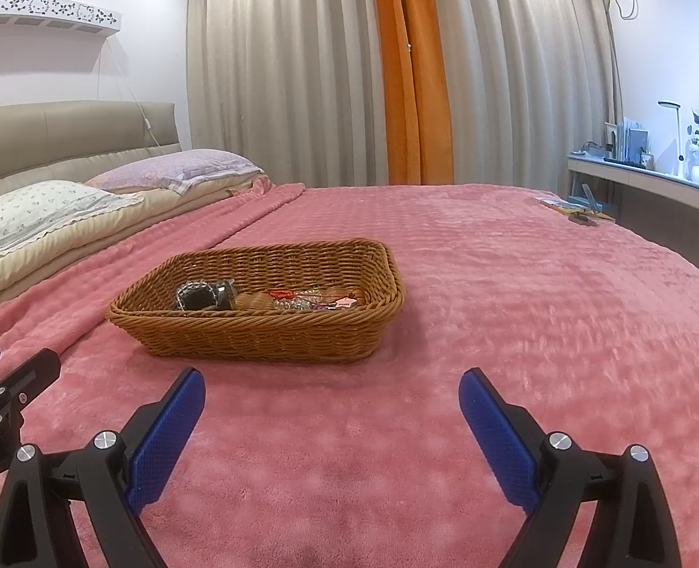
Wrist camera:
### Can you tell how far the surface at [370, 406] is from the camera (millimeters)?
222 mm

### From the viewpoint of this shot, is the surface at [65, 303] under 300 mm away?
Nope

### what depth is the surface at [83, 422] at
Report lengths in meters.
0.185 m

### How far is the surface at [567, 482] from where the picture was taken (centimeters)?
4.7 cm

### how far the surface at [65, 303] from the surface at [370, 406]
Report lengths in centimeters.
49.6 cm

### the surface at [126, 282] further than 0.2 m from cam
Yep

